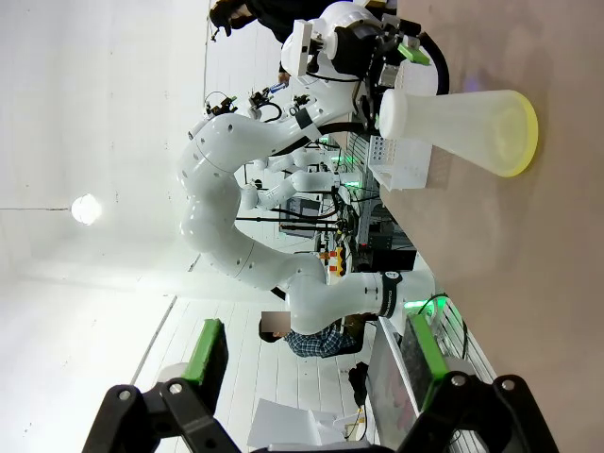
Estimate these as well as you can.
Question: Please determine how far apart the flask at (462, 124) and the surface at (60, 345) are.
Answer: Roughly 3.55 m in a straight line.

Question: What's the distance from my viewpoint to the flask at (462, 124)?
Answer: Roughly 0.32 m from the viewpoint.

Question: Where along the depth axis is the surface at (116, 315), counting from the camera?
Answer: 3.14 m or so.

Question: How far off is the surface at (453, 189) from the surface at (92, 291)?
Answer: Roughly 4.09 m.

